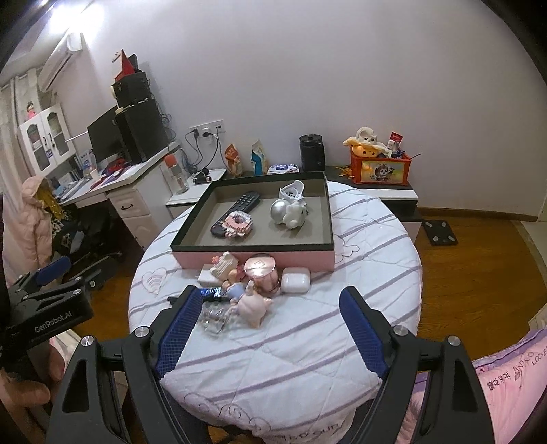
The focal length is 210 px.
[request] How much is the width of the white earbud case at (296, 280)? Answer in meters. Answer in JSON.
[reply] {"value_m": 0.043}
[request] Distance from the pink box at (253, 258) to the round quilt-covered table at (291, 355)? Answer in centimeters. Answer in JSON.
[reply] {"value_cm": 14.8}
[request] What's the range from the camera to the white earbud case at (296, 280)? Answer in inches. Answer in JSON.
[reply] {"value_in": 11.9}
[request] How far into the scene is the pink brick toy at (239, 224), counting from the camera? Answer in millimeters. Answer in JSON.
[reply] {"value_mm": 406}
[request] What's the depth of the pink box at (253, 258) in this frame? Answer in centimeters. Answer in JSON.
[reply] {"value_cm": 30.9}
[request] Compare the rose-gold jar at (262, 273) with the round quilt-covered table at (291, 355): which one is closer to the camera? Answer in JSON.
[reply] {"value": "round quilt-covered table"}
